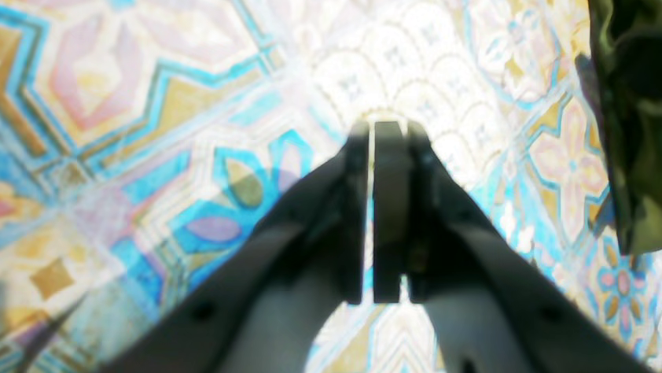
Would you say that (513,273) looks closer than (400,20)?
Yes

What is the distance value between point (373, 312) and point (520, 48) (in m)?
0.172

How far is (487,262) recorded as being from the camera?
0.234 ft

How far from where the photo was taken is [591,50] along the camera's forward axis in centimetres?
27.3

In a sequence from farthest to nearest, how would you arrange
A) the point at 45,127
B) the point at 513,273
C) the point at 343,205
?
the point at 45,127 → the point at 343,205 → the point at 513,273

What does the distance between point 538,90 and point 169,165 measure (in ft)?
0.670

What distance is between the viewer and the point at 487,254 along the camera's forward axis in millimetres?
73

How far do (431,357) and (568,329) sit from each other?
0.132m

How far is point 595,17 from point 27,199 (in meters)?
0.329

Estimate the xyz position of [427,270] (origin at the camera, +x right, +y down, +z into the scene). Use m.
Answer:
(0.022, 0.019, 0.095)

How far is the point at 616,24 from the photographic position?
0.898 feet

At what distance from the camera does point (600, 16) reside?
0.274m

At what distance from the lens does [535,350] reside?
2.15 inches

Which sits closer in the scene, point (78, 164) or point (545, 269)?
point (78, 164)

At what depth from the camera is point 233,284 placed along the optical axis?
7.2 cm

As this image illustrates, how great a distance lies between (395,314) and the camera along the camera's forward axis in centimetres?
17.3

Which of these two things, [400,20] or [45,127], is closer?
[45,127]

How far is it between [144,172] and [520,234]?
17.7 centimetres

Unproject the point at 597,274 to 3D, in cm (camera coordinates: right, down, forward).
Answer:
(16.5, 5.5, 24.7)

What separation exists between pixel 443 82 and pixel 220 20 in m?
0.104

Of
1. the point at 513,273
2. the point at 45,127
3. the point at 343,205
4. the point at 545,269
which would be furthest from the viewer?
the point at 545,269

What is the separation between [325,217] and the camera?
0.289 feet

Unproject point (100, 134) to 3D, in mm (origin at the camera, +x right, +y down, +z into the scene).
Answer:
(-65, -15, 131)
